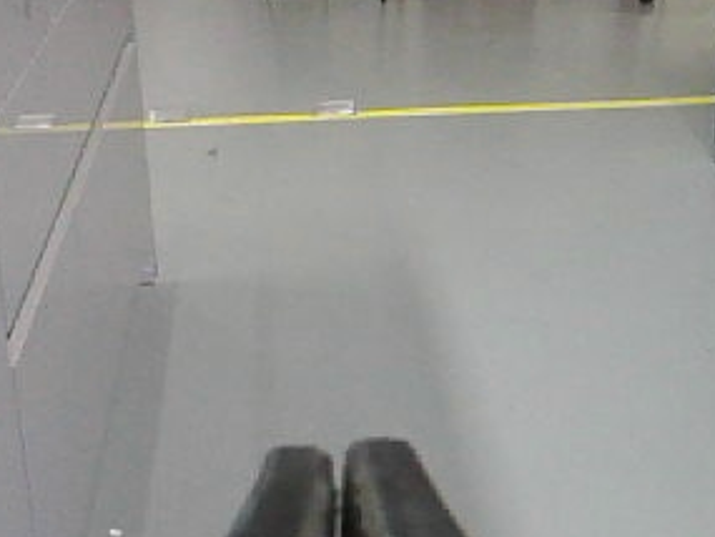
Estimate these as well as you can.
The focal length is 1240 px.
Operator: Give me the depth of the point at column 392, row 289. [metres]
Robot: 2.32 m, roughly.
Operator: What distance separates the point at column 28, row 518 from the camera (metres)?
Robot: I'd estimate 1.16 m.
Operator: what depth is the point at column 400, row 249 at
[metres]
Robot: Somewhere near 2.48 m.
